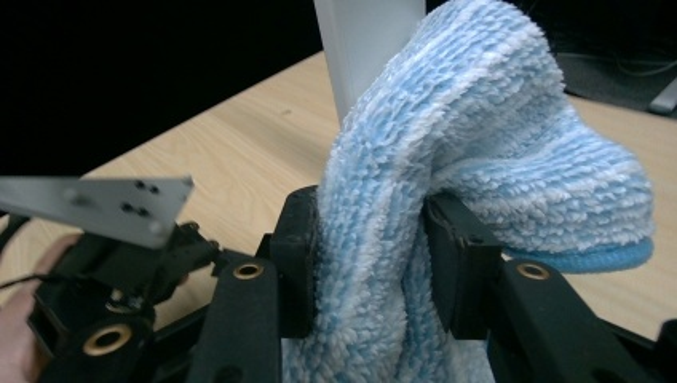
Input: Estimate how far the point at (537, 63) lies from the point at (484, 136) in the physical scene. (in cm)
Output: Around 2.0 centimetres.
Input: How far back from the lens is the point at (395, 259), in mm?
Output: Somewhere near 81 millimetres.
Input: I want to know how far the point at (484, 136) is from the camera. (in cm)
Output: The depth is 8.6 centimetres.
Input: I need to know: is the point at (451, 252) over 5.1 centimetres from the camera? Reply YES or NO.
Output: YES
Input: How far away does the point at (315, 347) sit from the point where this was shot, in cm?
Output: Looks like 8.2 centimetres.
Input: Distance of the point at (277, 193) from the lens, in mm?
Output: 352 millimetres or so.
